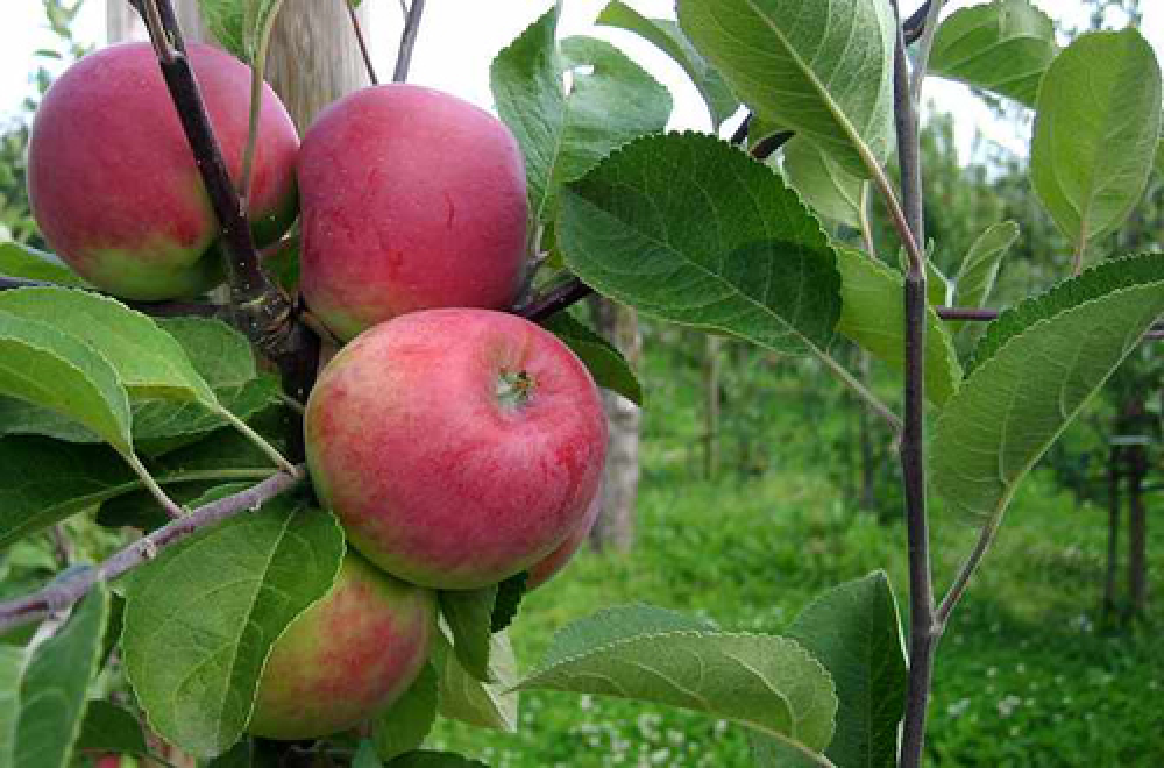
Question: Judging by the image, how wide do you think the apple located at (x=455, y=445) is?
[a] 7.6 centimetres
[b] 25.1 centimetres
[c] 13.8 centimetres
Answer: a

Question: Can you tell how far the apple leaf located at (x=697, y=673) is from the camera?
[a] 95.2 centimetres
[b] 66.9 centimetres
[c] 33.1 centimetres
[d] 47.1 centimetres
Answer: d

